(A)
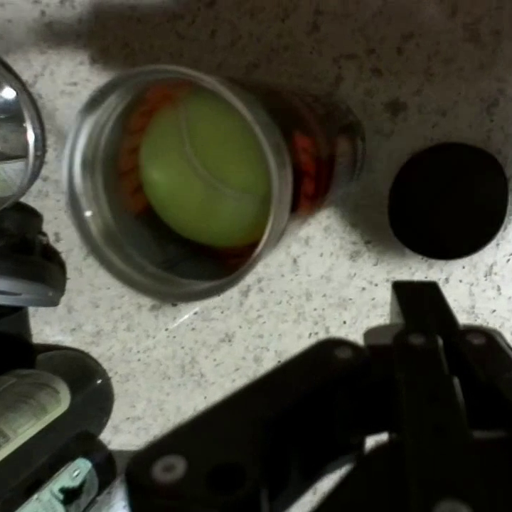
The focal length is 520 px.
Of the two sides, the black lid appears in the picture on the right.
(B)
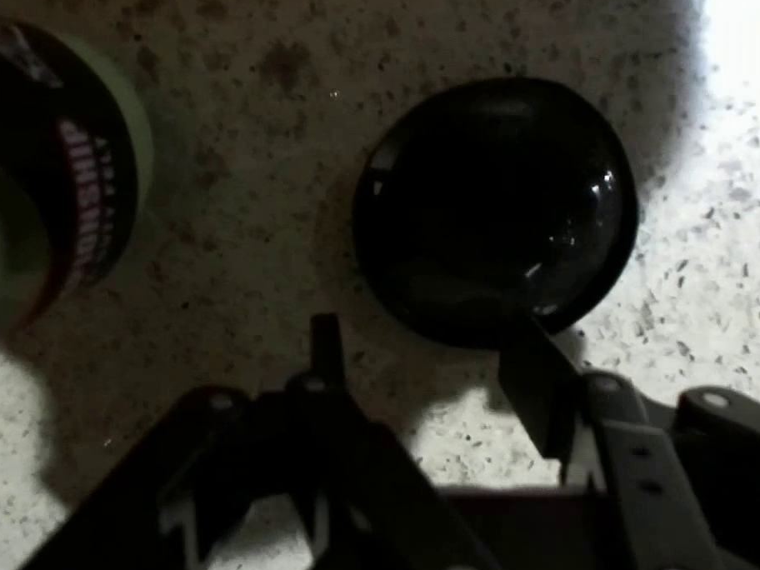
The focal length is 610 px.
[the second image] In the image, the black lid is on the right.
